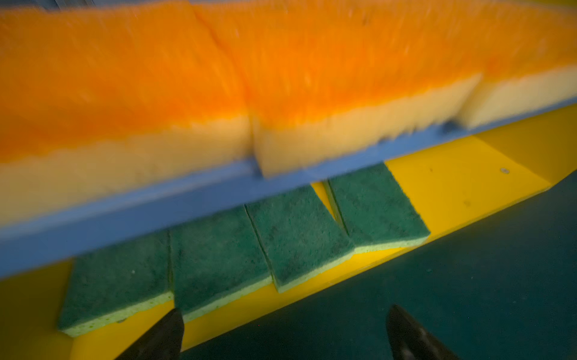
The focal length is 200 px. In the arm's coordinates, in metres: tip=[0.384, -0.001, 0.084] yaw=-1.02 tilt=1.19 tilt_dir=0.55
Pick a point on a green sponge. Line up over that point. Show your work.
Green sponge: at (305, 243)
Spot straight below the gripper: (283, 345)
Error right in the picture: about 0.020 m
Error up in the picture: about 0.061 m
Picture right, in the arm's axes = (cos(yaw), sin(yaw)) = (cos(-1.02), sin(-1.02)) = (0.523, -0.852)
Picture up, in the arm's axes = (-sin(yaw), cos(yaw)) = (0.852, 0.523)
Move = error right * picture right + error up * picture up = 0.020 * (0.523, -0.852) + 0.061 * (0.852, 0.523) = (0.062, 0.015) m
New position = tip + move = (0.384, -0.001) + (0.062, 0.015) = (0.446, 0.014) m
Distance to move = sqrt(0.062^2 + 0.015^2) = 0.064 m
Already lined up (within 0.02 m)? 0.064 >= 0.02, so no
